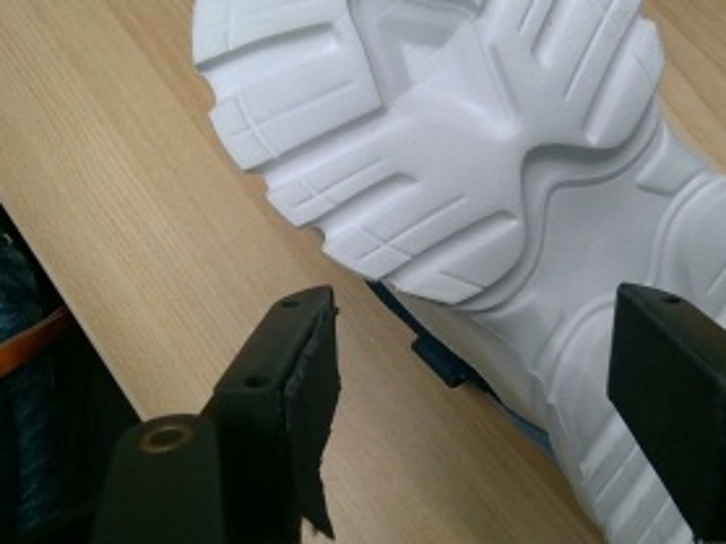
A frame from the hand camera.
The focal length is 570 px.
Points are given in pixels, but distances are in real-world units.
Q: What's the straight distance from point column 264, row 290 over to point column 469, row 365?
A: 91mm
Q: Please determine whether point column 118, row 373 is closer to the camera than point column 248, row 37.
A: no
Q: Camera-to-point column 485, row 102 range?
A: 112mm
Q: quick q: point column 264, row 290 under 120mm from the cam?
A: no
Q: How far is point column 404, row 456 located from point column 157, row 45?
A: 197mm
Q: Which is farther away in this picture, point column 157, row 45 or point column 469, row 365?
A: point column 157, row 45
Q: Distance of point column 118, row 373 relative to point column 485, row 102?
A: 178mm
